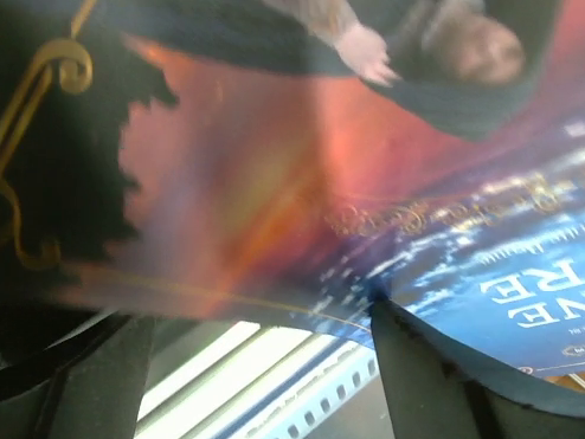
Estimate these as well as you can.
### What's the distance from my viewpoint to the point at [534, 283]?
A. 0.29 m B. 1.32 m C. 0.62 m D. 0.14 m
D

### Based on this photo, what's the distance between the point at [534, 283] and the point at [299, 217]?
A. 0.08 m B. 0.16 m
A

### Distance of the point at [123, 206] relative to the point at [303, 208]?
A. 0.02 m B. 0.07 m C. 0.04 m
C

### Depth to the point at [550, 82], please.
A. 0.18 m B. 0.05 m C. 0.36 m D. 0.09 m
D

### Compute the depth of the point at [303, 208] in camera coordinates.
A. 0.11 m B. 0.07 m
A

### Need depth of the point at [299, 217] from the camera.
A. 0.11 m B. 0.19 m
A

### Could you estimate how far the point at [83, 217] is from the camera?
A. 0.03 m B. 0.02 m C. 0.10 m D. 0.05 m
C

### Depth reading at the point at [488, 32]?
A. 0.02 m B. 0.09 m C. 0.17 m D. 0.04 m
B

